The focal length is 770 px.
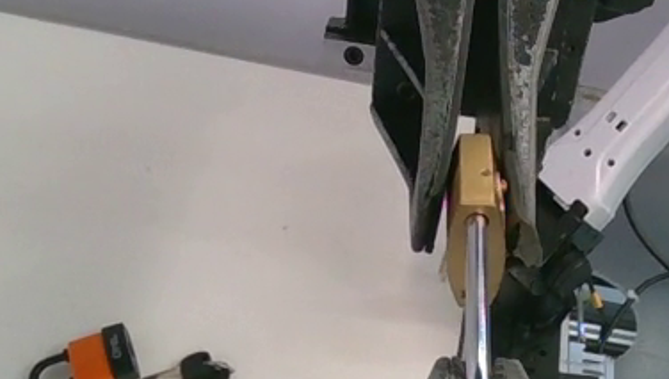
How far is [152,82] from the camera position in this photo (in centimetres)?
82.9

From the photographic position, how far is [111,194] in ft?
2.396

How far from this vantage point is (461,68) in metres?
0.175

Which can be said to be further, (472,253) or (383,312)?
(383,312)

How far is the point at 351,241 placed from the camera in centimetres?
69.9

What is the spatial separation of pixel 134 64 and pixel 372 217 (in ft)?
0.999

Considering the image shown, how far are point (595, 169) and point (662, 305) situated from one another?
21.3 centimetres

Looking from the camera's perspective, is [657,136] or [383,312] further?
[383,312]

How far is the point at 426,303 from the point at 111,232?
0.902 ft

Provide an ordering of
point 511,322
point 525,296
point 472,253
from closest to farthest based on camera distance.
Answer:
point 472,253, point 525,296, point 511,322

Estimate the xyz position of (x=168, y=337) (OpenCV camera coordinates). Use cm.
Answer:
(-12.8, 11.9, 63.3)

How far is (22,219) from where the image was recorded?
0.711m

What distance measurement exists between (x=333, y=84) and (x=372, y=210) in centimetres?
17.6

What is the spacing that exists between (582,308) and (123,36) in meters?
0.552

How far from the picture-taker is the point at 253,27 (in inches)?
35.46

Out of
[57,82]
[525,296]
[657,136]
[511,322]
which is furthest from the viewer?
[57,82]

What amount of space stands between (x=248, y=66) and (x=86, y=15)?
213 millimetres

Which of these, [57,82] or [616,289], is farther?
[57,82]

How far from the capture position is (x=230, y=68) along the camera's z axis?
84.7cm

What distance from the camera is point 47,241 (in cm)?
69.6

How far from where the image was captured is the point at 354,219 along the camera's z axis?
71.6 cm

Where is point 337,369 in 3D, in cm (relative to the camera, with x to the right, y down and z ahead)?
(0.3, 14.4, 61.2)

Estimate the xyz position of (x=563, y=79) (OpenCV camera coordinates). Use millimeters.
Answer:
(68, -33, 224)
